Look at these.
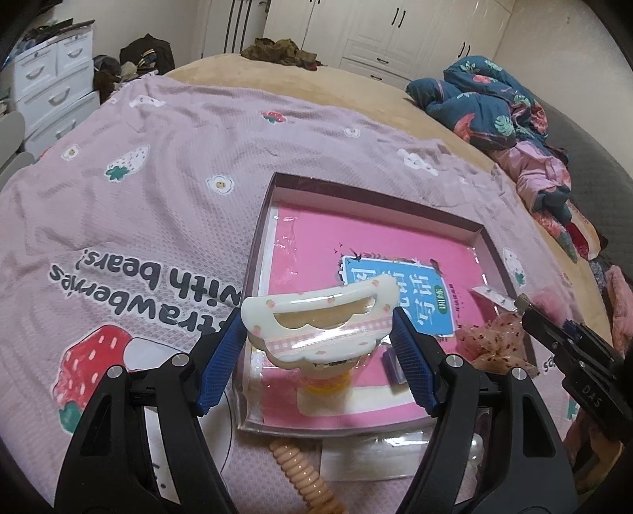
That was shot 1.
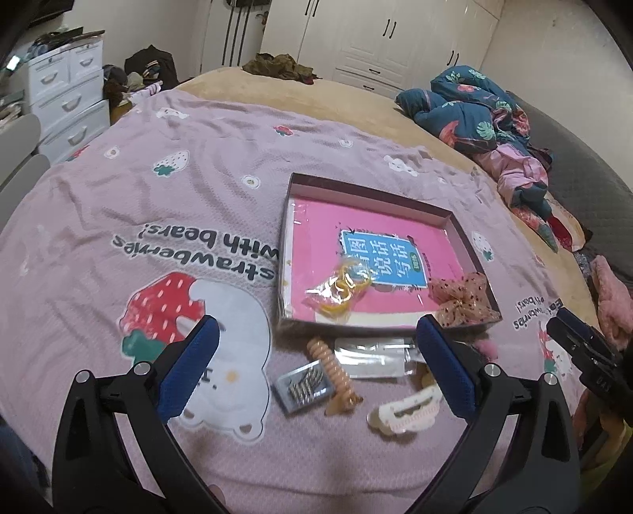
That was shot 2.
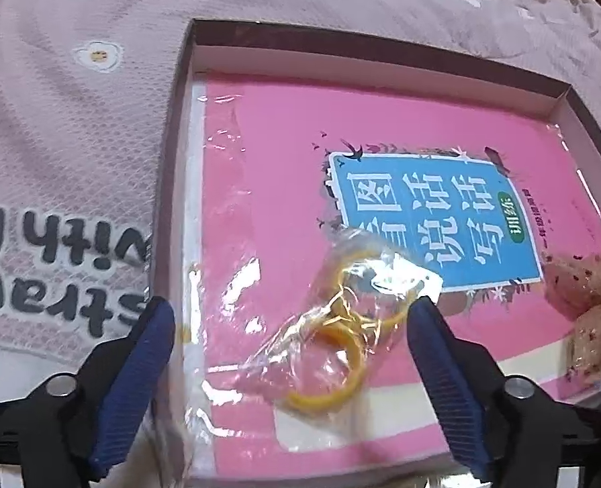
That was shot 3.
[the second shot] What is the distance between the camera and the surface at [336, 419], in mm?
Close to 177 mm.
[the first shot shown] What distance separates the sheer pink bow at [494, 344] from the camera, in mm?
The camera is 187 mm from the sheer pink bow at [494, 344].
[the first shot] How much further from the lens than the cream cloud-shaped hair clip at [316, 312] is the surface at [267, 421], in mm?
Close to 28 mm.
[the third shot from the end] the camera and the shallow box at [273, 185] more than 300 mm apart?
no
